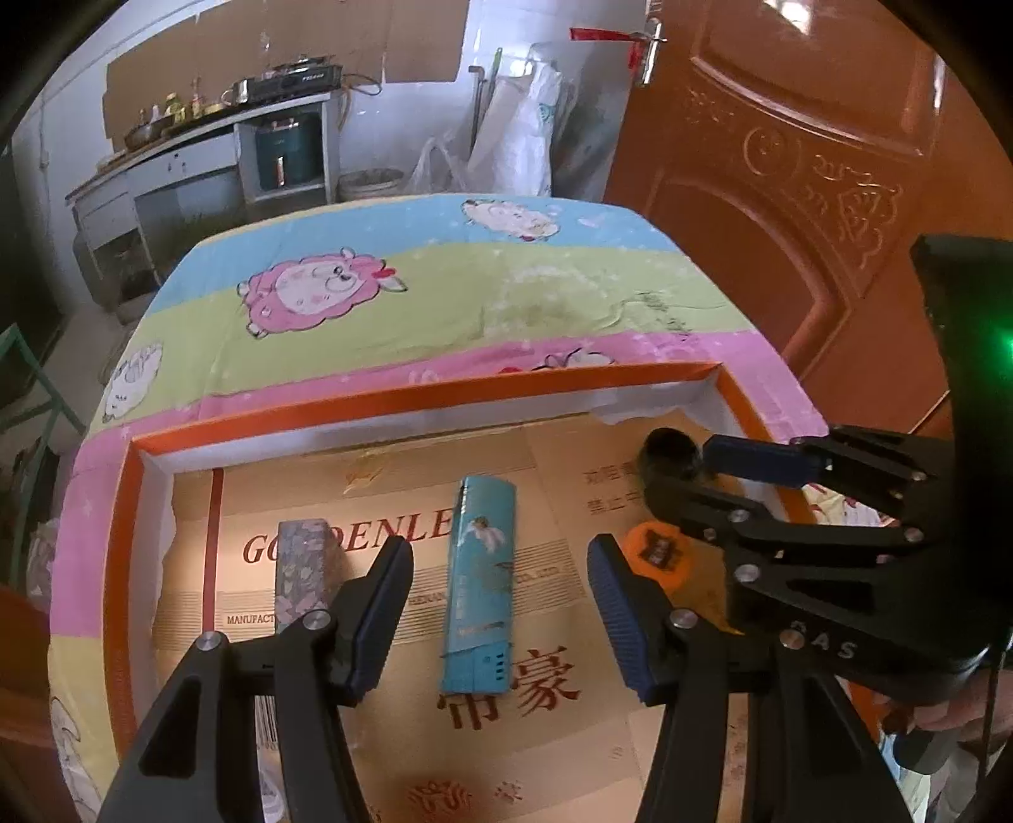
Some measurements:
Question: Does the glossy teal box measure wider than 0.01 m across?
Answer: yes

